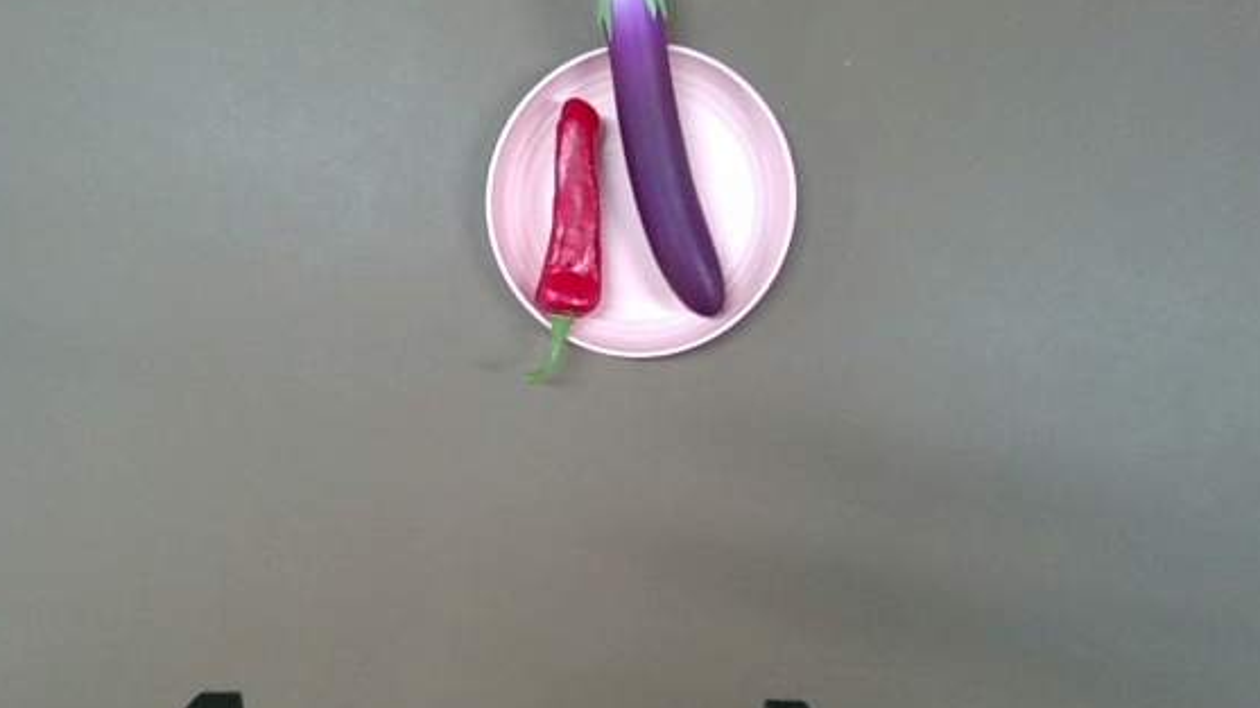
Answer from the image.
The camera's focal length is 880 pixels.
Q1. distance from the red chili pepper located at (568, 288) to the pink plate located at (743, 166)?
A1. approx. 13.8 centimetres

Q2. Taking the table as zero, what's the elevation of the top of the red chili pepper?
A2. approx. 3.9 centimetres

